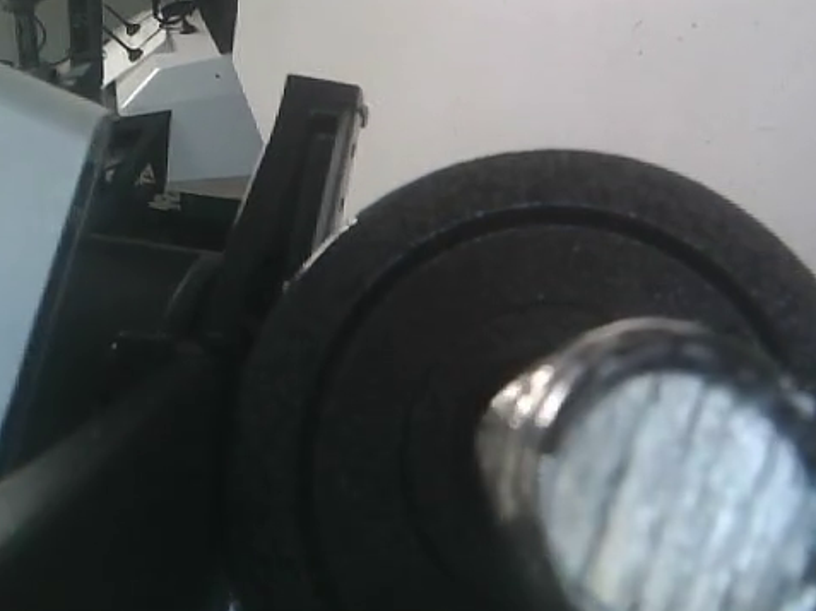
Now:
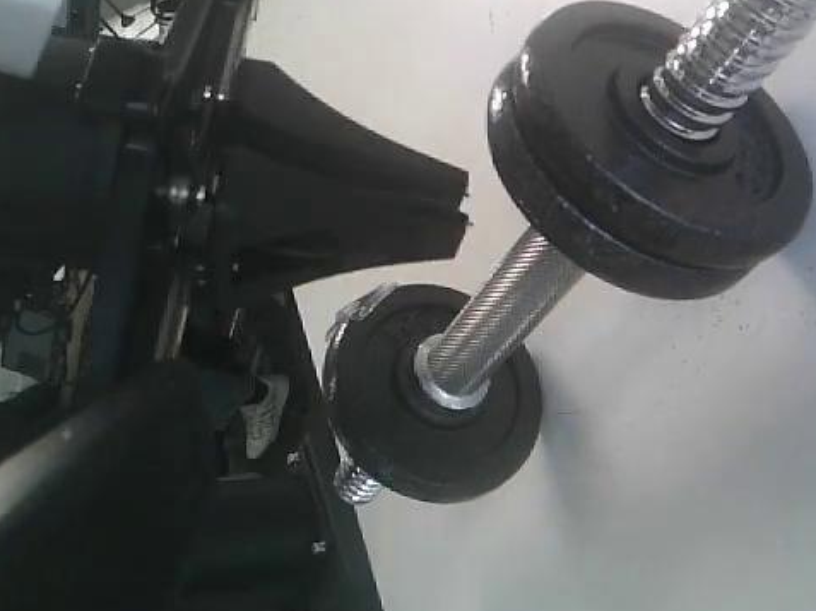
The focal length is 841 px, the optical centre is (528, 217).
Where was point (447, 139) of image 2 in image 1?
[466, 124]
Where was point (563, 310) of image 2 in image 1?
hidden
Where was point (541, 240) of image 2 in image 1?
moved
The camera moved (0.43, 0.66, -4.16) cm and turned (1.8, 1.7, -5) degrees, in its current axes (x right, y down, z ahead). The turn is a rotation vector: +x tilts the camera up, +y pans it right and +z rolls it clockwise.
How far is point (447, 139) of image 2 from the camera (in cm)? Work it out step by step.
Match in image 1: (466, 124)
Lens distortion: small
Without the rotation = (466, 124) rotated by (-1.8, -1.7, 5) degrees = (448, 144)
Disparity in y = 144 - 139 = 5 px, too small to triangulate
Estimated depth ≈ 46.5 cm
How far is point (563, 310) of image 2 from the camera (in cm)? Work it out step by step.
Match in image 1: hidden, so can't triangulate
Estimated depth ≈ 35.1 cm
